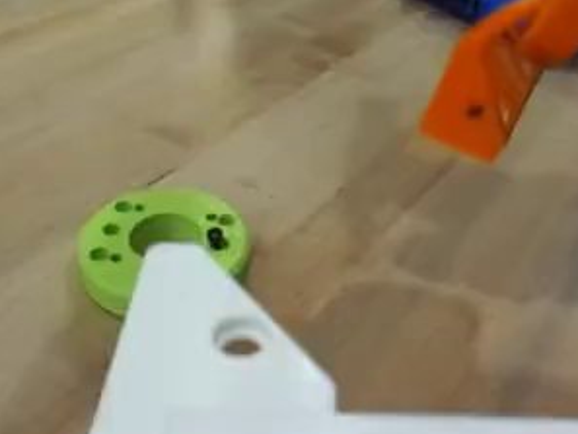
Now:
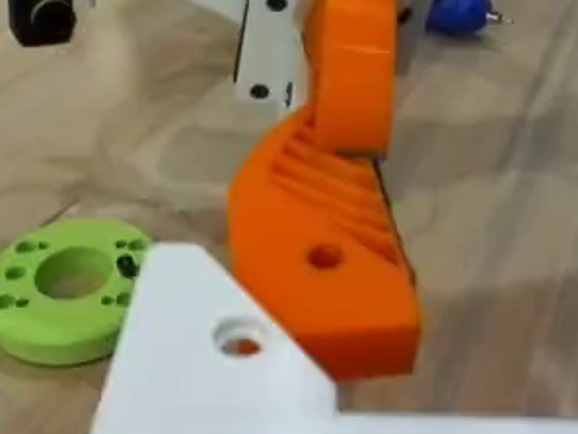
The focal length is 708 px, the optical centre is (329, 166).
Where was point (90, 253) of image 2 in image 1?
[182, 222]
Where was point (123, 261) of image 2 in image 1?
[212, 234]
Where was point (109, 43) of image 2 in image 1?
[218, 26]
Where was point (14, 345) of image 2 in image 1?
[102, 295]
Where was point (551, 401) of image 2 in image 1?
out of view
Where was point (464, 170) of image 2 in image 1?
[552, 194]
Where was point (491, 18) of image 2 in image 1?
out of view
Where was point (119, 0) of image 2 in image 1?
out of view
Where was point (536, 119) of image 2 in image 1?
out of view
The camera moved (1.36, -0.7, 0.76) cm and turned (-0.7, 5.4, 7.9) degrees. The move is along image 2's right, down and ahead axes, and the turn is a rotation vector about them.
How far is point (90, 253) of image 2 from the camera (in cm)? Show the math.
Same point in image 1: (182, 222)
Lens distortion: small
With the camera's turn undone = (182, 222) rotated by (0.7, -5.4, -7.9) degrees = (120, 239)
Disparity in x = 120 - 90 = 30 px
Pixels from centre = 120 - 329 = -209 px
Depth = (focal length * move right - pixels from centre * move ahead) / disparity = (708 * 1.36 - (-209) * 0.76) / 30 = (962.88 - (-158.84)) / 30 = 1121.72 / 30 = 37.4 cm
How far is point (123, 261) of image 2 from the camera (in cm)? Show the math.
Same point in image 1: (212, 234)
Lens distortion: small
With the camera's turn undone = (212, 234) rotated by (0.7, -5.4, -7.9) degrees = (153, 247)
Disparity in x = 153 - 123 = 30 px
Pixels from centre = 153 - 329 = -176 px
Depth = (focal length * move right - pixels from centre * move ahead) / disparity = (708 * 1.36 - (-176) * 0.76) / 30 = (962.88 - (-133.76)) / 30 = 1096.64 / 30 = 36.6 cm
